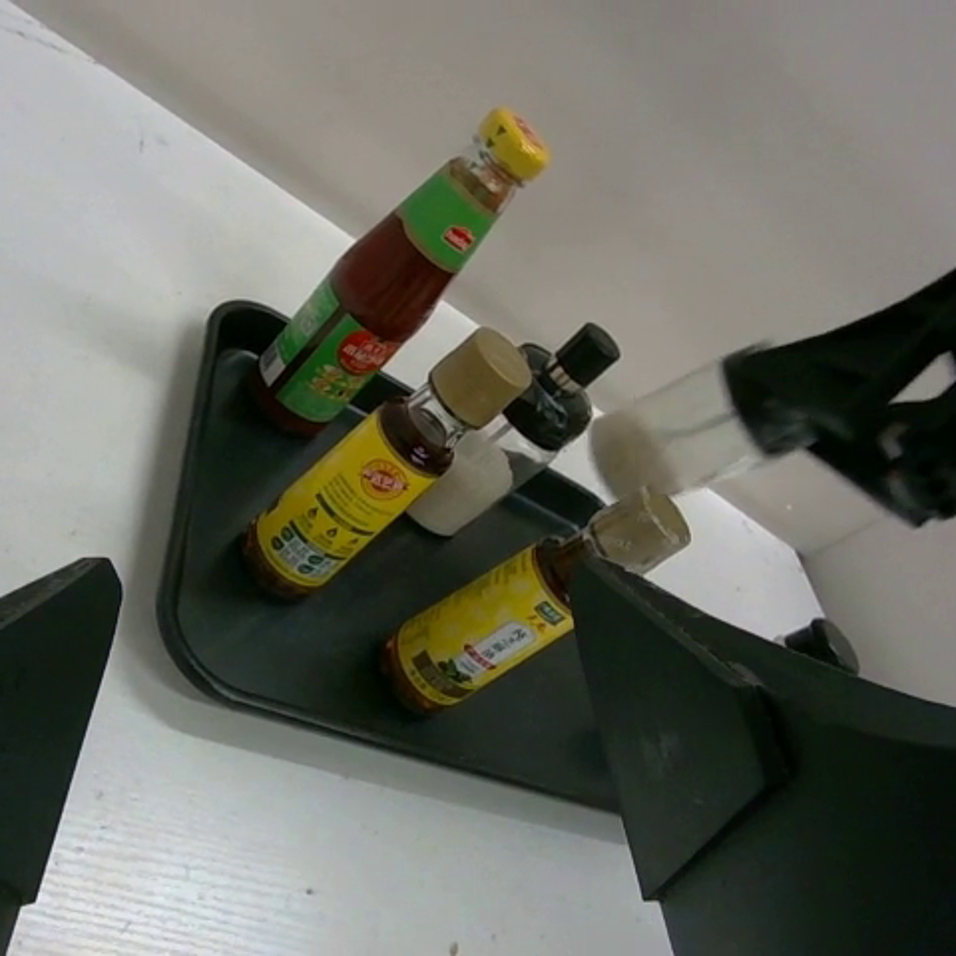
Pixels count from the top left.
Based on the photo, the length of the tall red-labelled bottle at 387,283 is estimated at 18.6 cm.
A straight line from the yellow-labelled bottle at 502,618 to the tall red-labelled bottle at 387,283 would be 16.0 cm long.
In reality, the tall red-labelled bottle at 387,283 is 4.7 cm wide.
